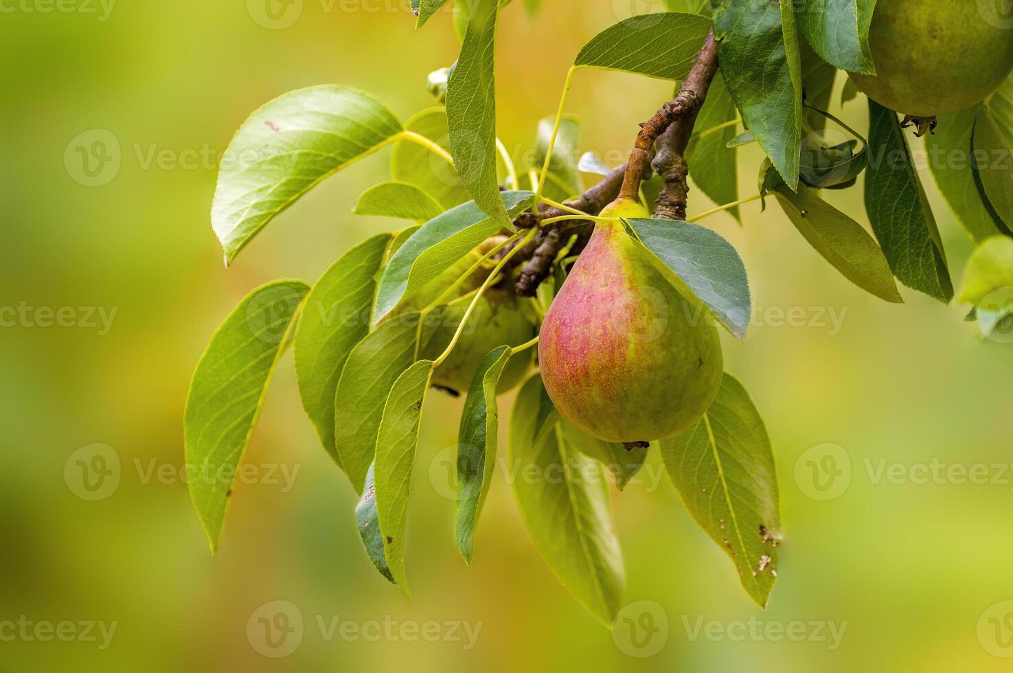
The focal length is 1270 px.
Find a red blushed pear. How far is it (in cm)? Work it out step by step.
Pixel: (627, 342)
Edge pixels: (603, 212), (652, 439)
Size in the image = sqrt((652 - 603)**2 + (439 - 212)**2) = 232 px
Real size ~ 6.9 cm
Distance = focal length * real size / size in the image = 1270 * 6.9 / 232 = 37.8 cm
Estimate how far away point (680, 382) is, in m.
0.375
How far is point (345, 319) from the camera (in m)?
0.482
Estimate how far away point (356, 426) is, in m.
0.458
